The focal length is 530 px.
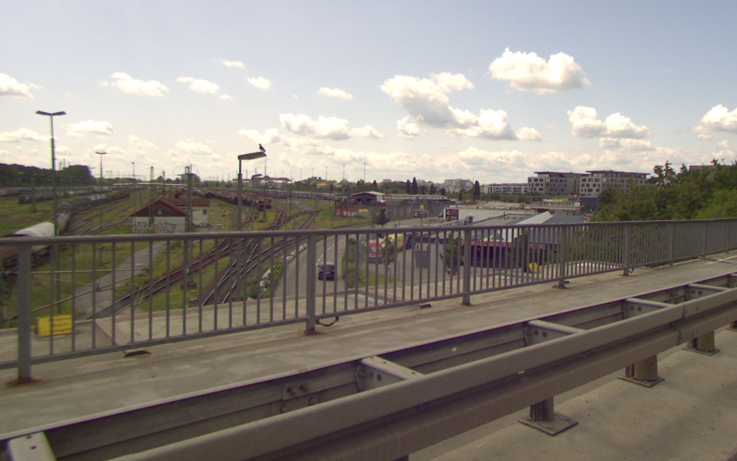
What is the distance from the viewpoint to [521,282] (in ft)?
24.8

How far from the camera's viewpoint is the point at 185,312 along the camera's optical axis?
42.1 meters

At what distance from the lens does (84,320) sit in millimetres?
39418

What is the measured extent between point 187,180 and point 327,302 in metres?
17.7

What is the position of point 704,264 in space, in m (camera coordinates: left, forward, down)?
(-7.58, 11.64, 0.74)

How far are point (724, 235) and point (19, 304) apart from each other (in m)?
43.2

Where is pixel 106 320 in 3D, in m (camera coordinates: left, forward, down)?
(18.74, 39.67, 6.15)

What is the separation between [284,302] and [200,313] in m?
6.57

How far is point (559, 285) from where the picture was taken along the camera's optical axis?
8.31 meters

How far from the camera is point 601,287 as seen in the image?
8315 millimetres

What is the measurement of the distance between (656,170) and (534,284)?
185ft

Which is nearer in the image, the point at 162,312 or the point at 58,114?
the point at 58,114

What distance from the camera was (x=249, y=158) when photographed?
1577 cm

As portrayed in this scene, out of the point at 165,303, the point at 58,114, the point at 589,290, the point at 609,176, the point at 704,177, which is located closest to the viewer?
the point at 589,290

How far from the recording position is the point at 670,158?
56.4 m

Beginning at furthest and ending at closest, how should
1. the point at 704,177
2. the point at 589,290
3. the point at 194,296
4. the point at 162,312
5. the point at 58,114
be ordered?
the point at 704,177 → the point at 194,296 → the point at 162,312 → the point at 58,114 → the point at 589,290

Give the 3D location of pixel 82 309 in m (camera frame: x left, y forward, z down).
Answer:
(22.09, 42.92, 5.82)

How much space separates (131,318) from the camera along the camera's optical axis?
131ft

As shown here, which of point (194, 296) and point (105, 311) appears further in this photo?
point (194, 296)

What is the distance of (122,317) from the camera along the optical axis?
132 ft

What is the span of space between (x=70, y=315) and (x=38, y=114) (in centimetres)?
2066

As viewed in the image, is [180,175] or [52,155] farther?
[180,175]

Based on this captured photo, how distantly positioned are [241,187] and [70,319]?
3056 centimetres
